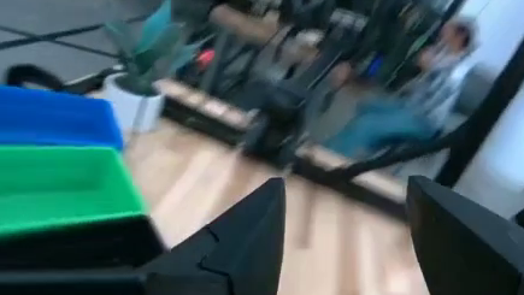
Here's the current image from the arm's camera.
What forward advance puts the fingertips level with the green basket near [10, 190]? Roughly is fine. Still 0.26 meters.
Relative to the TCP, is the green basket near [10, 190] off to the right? no
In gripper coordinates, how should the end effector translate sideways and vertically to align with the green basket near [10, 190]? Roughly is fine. It's 0.32 meters to the left and 0.14 meters down.
